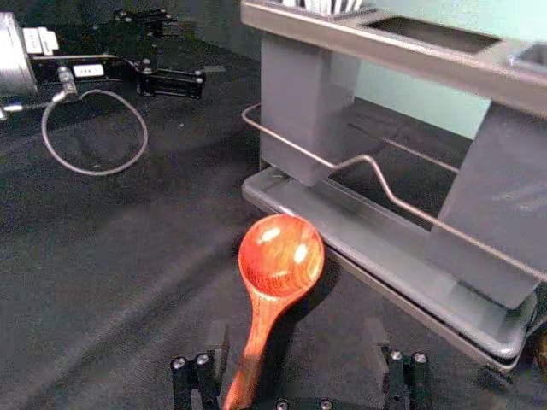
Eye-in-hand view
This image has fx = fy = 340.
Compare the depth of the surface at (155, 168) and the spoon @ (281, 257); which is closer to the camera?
The spoon @ (281, 257)
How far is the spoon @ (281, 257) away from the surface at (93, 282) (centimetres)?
Around 14 centimetres
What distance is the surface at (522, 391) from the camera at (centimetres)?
Around 20 centimetres
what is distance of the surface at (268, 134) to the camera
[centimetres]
Around 27 centimetres
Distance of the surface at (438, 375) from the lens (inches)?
Around 8 inches
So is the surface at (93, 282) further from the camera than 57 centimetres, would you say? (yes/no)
No
